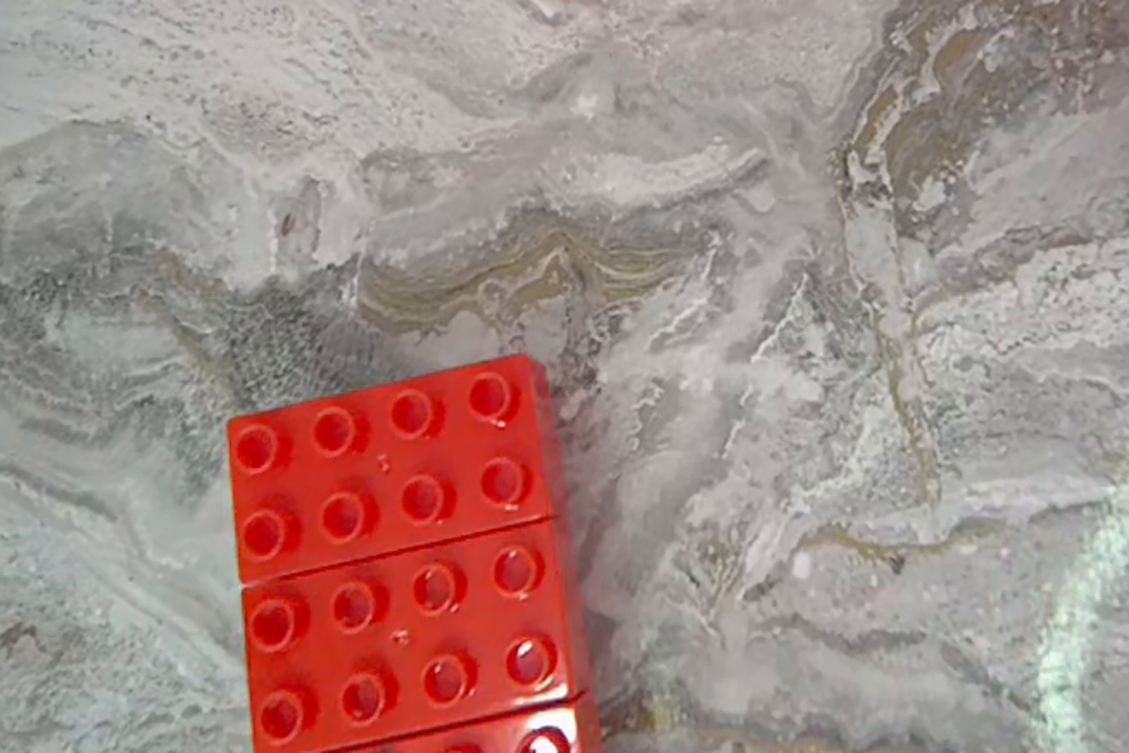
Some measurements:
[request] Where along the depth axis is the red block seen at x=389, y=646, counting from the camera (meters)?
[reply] 0.229 meters.
